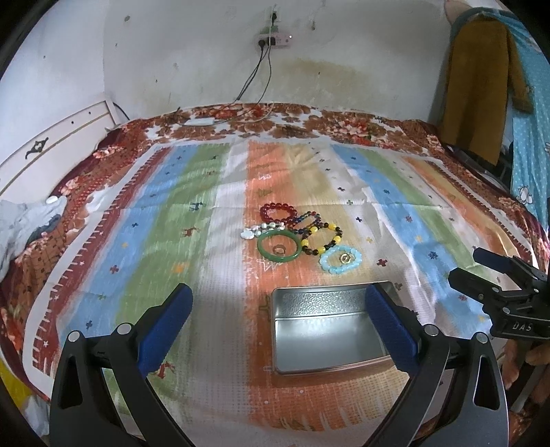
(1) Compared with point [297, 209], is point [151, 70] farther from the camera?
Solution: Yes
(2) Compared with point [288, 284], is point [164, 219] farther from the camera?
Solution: Yes
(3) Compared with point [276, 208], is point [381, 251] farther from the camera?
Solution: No
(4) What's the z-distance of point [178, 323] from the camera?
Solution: Roughly 8.7 cm
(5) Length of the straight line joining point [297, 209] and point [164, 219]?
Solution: Roughly 27.3 cm
